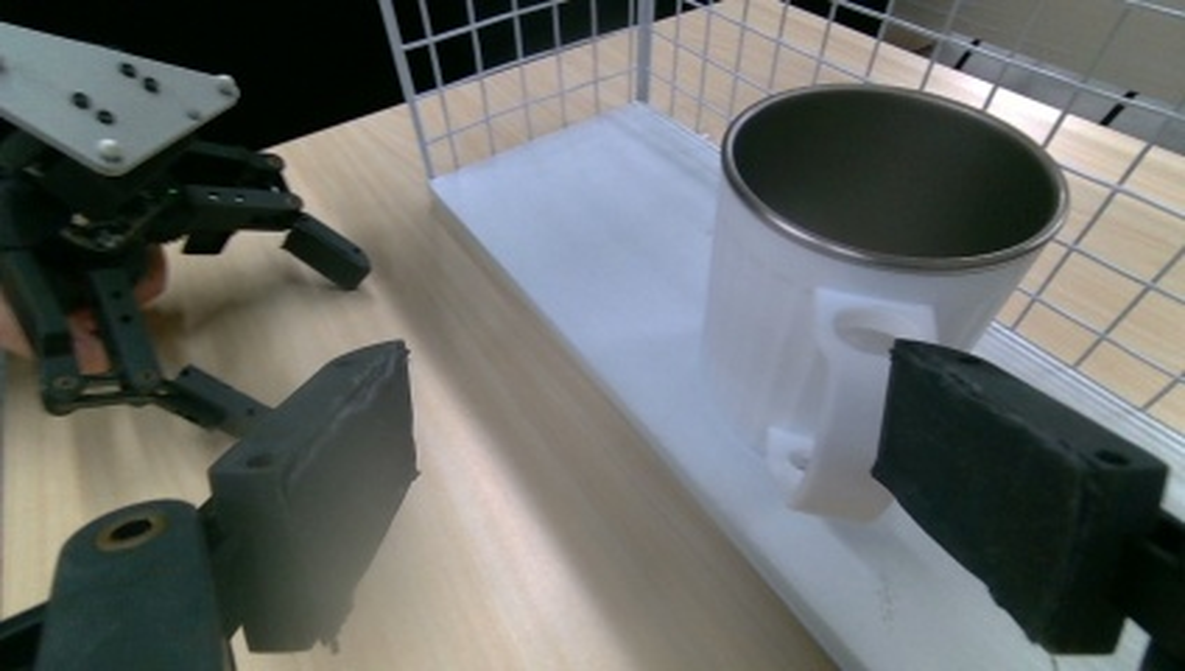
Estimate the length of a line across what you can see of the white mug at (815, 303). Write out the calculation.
Actual size ≈ 12.3 cm
Edges: (738, 430), (942, 99)
Size in the image = √((942 - 738)² + (430 - 99)²) = 389 px
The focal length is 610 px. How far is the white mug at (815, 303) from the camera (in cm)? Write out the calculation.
Distance from the camera = focal length · actual size / size in the image = 610 · 12.3 / 389 = 19.3 cm
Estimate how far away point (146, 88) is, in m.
0.20
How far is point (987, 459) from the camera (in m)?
0.08
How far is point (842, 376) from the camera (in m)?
0.12
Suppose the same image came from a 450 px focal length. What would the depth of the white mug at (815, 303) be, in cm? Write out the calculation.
Distance from the camera = focal length · actual size / size in the image = 450 · 12.3 / 389 = 14.2 cm
